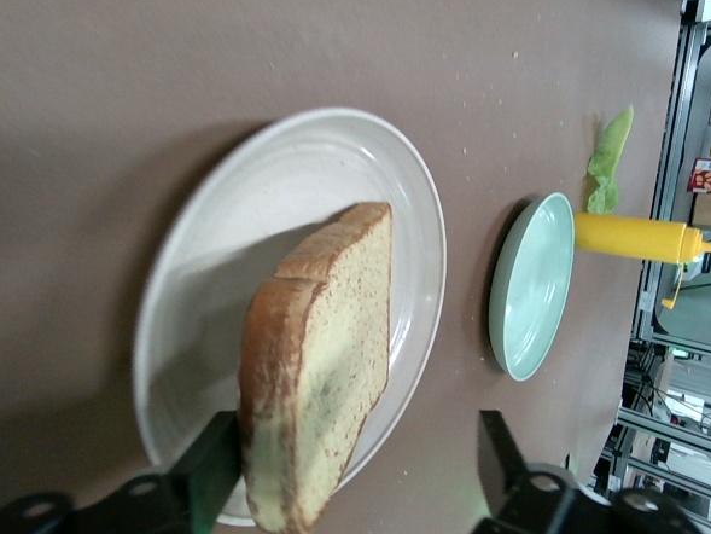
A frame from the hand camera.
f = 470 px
Still short of the plate at [532, 273] after the jaws advance 20 cm straight ahead?
a. No
b. Yes
b
How far left/right must the TCP travel to sit in line with the plate at [532, 273]?
a. right 16.7 cm
b. left 16.7 cm
a
Shift needed to aim at the bread slice at [315, 343], excluding any forward motion?
a. left 1.4 cm; down 3.2 cm
b. left 1.4 cm; up 3.2 cm
b
